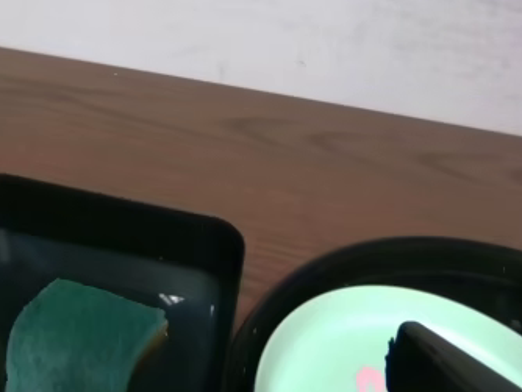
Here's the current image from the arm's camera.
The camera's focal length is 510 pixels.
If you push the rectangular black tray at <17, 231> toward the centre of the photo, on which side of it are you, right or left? left
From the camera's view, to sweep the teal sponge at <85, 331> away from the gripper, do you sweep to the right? no
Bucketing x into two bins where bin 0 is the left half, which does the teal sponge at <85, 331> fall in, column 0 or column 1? column 0
